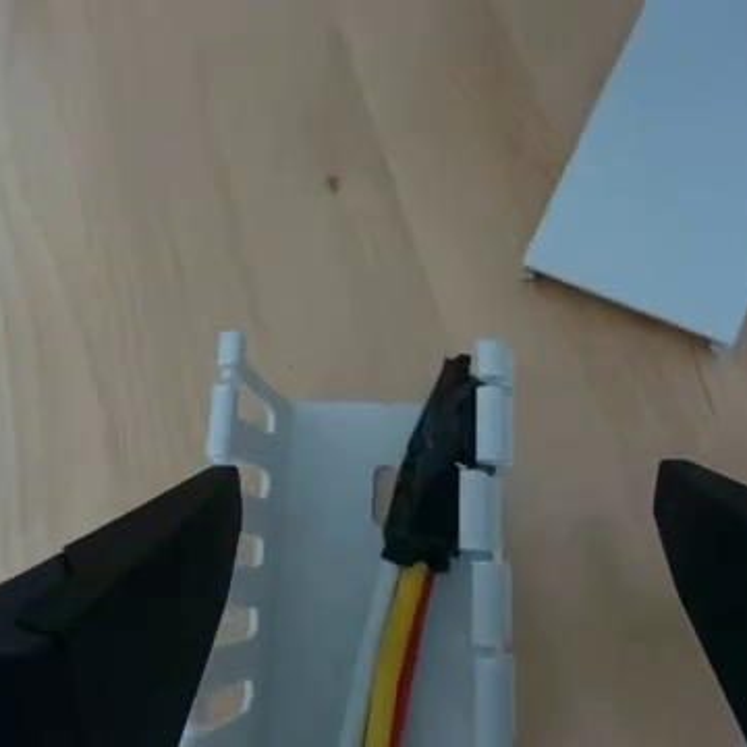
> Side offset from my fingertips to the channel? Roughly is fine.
0.02 m to the left
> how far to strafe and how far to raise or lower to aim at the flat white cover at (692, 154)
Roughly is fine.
0.06 m to the right, 0.05 m up
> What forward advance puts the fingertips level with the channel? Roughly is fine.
About 0.04 m
